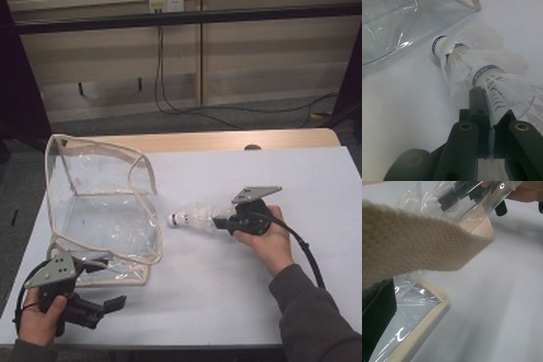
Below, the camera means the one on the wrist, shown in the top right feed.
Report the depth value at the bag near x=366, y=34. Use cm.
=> The camera is 25.3 cm from the bag near x=366, y=34.
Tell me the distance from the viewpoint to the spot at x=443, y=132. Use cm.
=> It's about 13.8 cm away.
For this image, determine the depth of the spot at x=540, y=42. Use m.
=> That's 0.178 m.
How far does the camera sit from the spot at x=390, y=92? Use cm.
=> 17.6 cm.
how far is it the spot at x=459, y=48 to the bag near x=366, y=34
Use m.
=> Around 0.167 m, point to point.
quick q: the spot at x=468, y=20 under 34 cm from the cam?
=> Yes.
